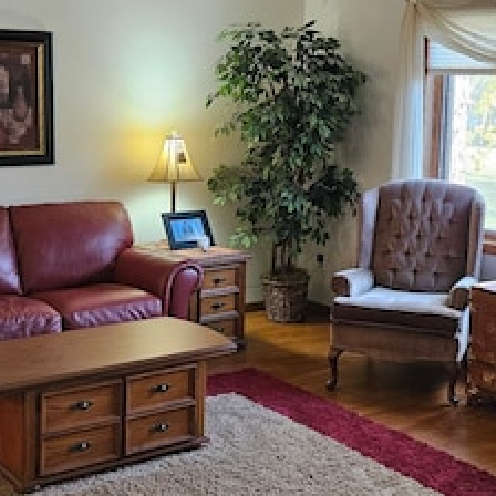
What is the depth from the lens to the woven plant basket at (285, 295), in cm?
610.2
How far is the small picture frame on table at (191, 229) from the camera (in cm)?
565.6
